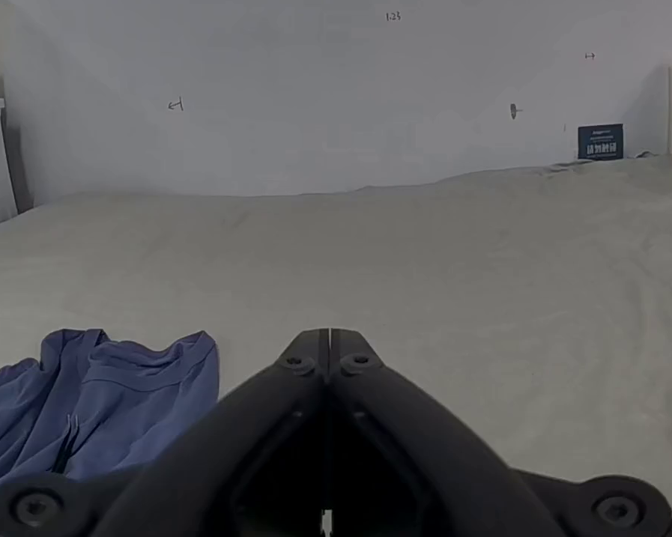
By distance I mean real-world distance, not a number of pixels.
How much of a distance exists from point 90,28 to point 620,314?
1.455m

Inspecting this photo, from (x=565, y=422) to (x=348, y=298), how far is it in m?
0.325

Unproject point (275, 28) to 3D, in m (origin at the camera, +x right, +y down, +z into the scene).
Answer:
(-0.167, -0.641, 1.005)

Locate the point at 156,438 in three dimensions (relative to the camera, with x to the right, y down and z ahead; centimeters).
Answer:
(-15.6, 16.2, 35.2)

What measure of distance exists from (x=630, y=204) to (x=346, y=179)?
742mm

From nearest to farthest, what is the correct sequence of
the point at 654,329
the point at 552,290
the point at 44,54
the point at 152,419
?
the point at 152,419
the point at 654,329
the point at 552,290
the point at 44,54

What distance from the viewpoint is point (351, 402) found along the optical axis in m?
0.088

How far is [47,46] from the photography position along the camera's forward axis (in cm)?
102.2

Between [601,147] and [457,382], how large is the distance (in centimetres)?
110.0

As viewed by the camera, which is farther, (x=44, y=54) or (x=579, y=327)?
(x=44, y=54)

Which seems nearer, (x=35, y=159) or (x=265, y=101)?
(x=265, y=101)

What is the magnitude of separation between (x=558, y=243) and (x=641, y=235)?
0.537ft

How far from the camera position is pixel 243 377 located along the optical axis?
17.47 inches

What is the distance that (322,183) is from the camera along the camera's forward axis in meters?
1.188

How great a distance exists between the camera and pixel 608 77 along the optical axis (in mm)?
1033

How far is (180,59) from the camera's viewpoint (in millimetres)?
1045

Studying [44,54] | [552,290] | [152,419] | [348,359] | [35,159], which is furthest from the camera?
[35,159]

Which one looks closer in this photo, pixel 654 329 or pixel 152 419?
pixel 152 419

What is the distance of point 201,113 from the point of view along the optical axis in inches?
43.73

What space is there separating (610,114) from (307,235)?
1.021 metres

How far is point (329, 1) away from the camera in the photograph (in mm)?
972

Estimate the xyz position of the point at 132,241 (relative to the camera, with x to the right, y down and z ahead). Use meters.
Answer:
(-0.412, -0.038, 0.809)

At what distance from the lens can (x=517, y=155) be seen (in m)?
1.143
